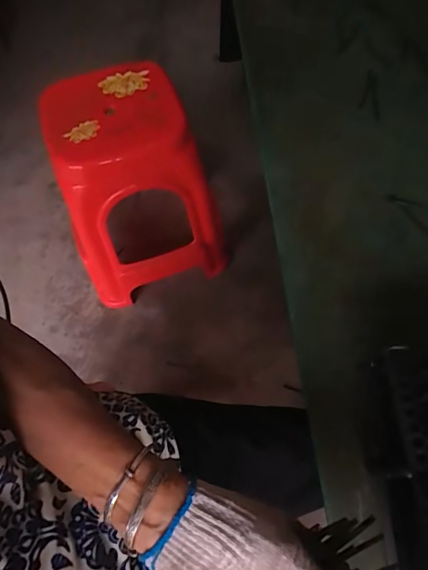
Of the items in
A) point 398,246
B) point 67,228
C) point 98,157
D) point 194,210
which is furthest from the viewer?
point 67,228

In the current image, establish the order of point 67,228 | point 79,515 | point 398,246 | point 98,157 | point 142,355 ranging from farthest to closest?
point 67,228 > point 142,355 > point 98,157 > point 398,246 > point 79,515

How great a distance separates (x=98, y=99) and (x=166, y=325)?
56.9cm

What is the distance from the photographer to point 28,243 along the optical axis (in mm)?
1293

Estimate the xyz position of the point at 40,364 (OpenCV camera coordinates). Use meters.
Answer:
(-0.137, 0.063, 0.326)

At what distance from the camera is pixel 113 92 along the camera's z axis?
0.899m

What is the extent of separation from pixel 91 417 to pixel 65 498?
0.098 m

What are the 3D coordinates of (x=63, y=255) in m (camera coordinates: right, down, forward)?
(-0.454, -0.090, 1.253)

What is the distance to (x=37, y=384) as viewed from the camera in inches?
12.06

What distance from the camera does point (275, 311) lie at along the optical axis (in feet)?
3.585

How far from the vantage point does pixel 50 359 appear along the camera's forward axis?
33.7cm

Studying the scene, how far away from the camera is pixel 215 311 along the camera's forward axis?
1.132 meters

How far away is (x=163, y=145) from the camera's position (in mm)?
836

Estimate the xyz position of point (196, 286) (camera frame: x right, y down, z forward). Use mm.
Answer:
(-48, 5, 1163)

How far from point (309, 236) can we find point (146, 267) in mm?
588

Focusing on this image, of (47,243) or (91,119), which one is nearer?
(91,119)

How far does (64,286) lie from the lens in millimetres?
1209

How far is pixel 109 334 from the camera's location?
3.696 ft

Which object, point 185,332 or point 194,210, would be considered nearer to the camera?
point 194,210

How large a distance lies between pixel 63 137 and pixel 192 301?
52.4 cm

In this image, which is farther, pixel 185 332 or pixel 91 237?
pixel 185 332

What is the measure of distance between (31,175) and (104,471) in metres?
1.341

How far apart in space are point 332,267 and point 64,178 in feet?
2.000
